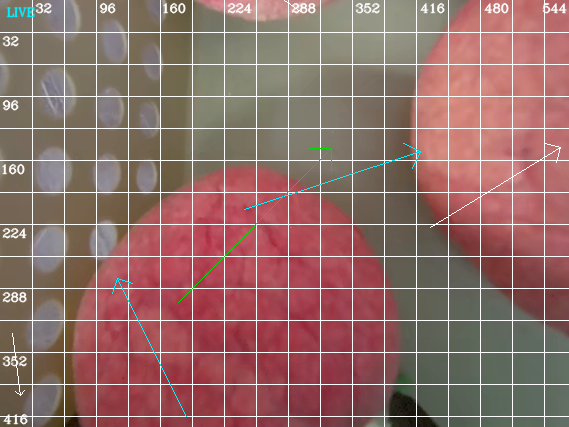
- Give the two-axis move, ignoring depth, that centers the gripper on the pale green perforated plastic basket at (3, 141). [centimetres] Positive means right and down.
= (-4.5, -6.3)
